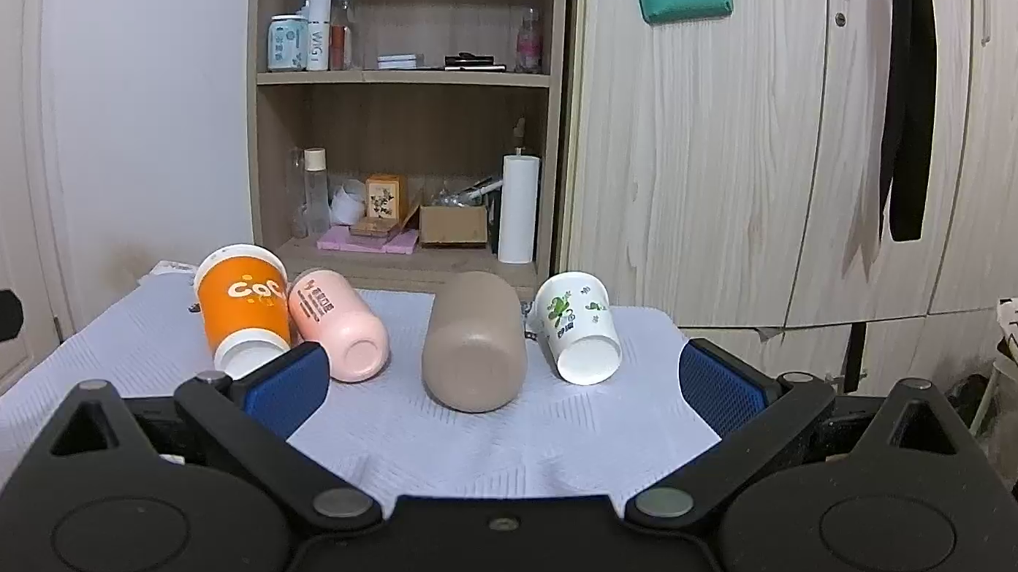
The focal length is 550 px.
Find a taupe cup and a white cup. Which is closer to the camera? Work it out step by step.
Taupe cup: pixel (473, 348), depth ~ 36.5 cm
White cup: pixel (571, 305), depth ~ 44.4 cm
Comparison: 36.5 < 44.4
Answer: taupe cup
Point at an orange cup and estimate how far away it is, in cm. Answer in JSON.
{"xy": [238, 279], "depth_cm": 41.0}
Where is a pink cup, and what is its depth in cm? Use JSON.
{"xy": [327, 312], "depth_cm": 40.6}
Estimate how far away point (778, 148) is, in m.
0.737
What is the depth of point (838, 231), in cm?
77.2
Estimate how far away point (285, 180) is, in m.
0.935
